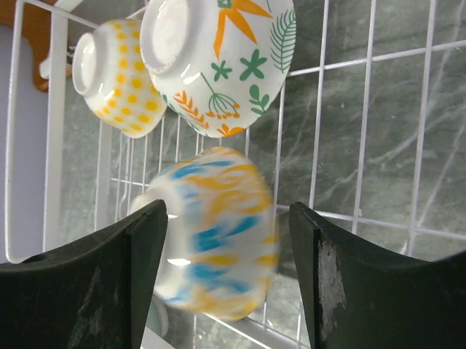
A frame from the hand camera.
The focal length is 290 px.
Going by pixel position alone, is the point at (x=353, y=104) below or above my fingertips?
Above.

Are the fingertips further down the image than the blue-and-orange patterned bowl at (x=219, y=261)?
No.

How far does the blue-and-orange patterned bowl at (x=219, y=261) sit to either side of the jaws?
Left 0.3 inches.

